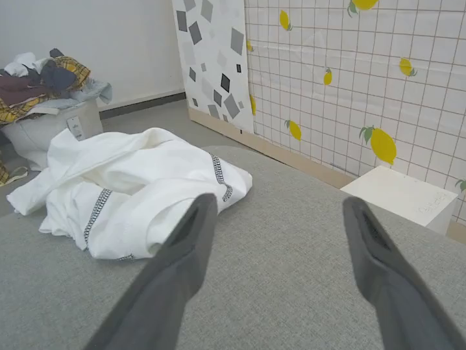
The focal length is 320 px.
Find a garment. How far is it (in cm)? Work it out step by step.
Position in the image: (132, 182)
Opposite edges: (95, 258), (161, 128)
Size in pixels = √((161 − 95)² + (258 − 128)²) = 146 px
Actual size ≈ 14.6 cm
Depth = focal length × actual size ÷ size in pixels = 320 × 14.6 ÷ 146 = 32.0 cm
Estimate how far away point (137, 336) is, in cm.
6.3
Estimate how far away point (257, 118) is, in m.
1.251
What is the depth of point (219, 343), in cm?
22.1
